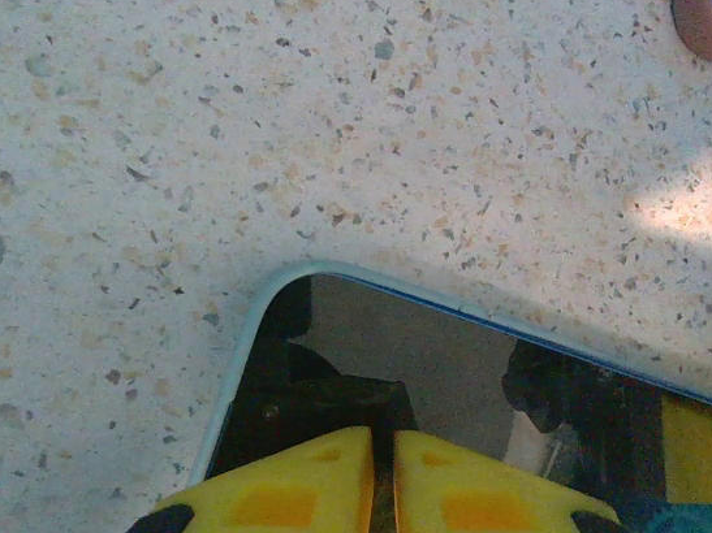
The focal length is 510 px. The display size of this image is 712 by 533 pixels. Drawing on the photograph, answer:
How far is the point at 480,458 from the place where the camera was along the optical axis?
0.076m

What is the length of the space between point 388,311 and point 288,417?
0.029 metres

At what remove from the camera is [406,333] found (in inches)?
4.18

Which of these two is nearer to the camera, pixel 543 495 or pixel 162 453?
pixel 543 495

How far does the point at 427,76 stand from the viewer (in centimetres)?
11.5

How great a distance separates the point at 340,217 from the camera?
107 millimetres

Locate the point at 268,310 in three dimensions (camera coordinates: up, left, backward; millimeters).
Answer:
(-9, 17, -100)

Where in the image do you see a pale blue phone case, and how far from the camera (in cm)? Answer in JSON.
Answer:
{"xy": [250, 338], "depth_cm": 9.9}

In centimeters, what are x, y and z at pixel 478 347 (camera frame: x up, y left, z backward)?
(-1.8, -2.7, -11.1)

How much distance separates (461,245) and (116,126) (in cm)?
7.4

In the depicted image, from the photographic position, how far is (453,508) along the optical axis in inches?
2.60

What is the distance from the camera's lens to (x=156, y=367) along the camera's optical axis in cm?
9.5

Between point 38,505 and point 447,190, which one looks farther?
point 447,190

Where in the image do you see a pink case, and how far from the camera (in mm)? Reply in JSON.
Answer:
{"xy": [693, 16], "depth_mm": 133}

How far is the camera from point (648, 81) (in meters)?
0.134

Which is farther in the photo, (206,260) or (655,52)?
(655,52)

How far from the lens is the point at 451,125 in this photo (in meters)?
0.116

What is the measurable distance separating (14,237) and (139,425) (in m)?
0.040

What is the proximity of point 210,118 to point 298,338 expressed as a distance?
0.152 ft
